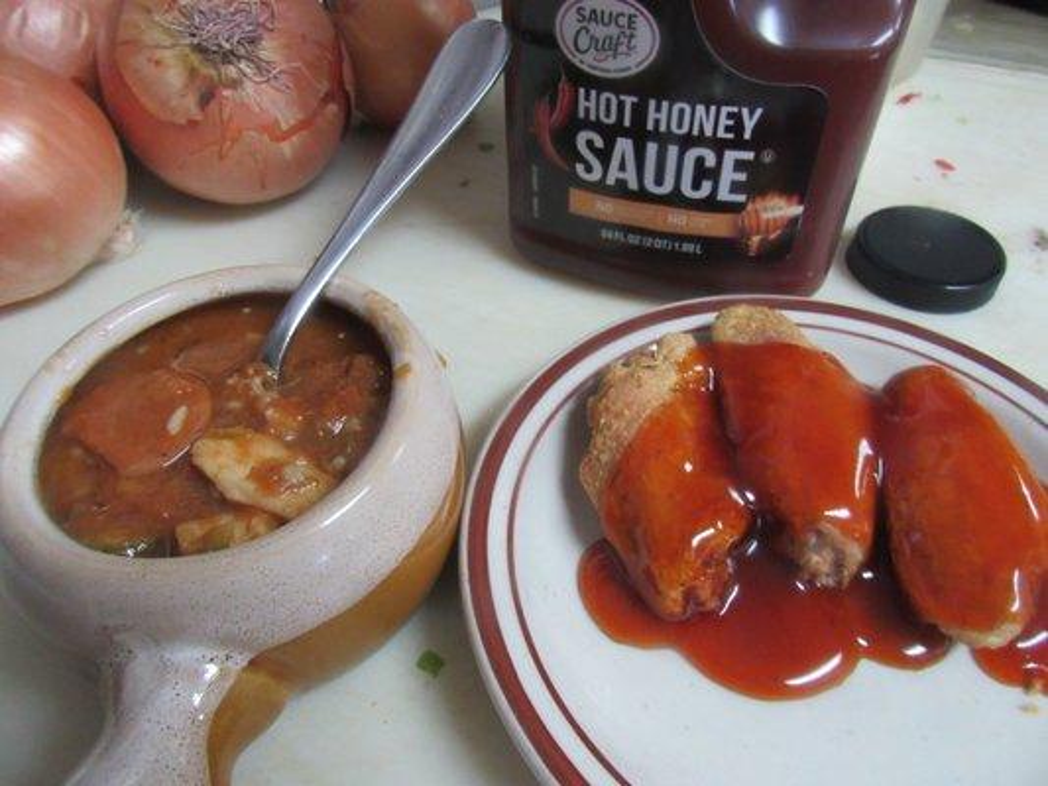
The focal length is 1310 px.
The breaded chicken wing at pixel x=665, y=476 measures 4 cm across.
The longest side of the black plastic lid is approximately 5 cm.
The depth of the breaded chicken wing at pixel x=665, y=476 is 33 cm.
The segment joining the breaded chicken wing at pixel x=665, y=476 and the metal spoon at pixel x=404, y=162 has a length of 14 cm.
